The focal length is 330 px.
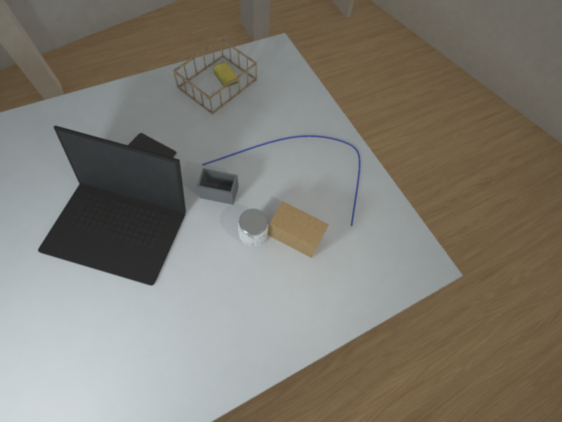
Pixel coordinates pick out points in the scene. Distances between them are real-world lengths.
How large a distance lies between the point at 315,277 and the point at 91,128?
36.05 inches

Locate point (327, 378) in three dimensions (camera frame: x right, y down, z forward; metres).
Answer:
(0.240, 0.862, 1.703)

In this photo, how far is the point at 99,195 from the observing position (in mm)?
1031

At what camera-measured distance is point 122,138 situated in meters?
1.141

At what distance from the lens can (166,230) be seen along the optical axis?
997mm

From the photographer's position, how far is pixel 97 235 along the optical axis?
97.5 centimetres

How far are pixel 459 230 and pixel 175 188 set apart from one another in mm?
1878

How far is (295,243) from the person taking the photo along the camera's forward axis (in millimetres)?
967

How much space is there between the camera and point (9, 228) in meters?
0.976

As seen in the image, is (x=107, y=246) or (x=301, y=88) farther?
(x=301, y=88)

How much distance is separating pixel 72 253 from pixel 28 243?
0.141 metres

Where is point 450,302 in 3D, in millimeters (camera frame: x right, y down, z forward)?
(984, 532, 1920)

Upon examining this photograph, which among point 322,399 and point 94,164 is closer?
point 94,164

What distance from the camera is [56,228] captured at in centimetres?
97.4

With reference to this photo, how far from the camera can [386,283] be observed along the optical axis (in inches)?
38.90

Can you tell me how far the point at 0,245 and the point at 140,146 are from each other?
0.491m

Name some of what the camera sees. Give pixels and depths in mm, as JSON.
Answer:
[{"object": "laptop", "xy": [117, 208], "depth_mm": 1015}, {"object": "bin", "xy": [218, 183], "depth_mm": 1083}, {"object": "box", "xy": [296, 229], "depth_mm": 942}]

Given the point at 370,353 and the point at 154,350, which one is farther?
the point at 370,353
